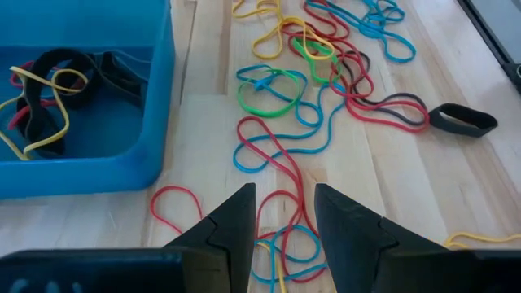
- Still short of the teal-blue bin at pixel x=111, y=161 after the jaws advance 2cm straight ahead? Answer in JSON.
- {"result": true}
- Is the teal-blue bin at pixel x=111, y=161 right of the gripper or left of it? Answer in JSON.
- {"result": "left"}
